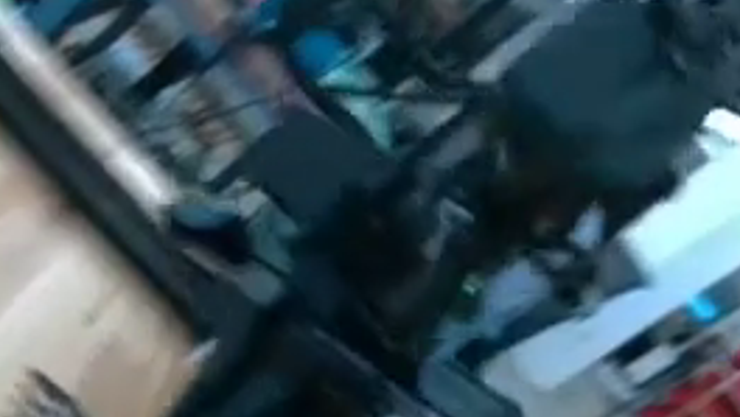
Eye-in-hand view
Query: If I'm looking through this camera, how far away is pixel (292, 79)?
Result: roughly 1749 millimeters
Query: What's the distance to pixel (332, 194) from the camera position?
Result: roughly 307 millimeters
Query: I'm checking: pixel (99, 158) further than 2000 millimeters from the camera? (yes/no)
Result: no
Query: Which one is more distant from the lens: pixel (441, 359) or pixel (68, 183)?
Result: pixel (68, 183)
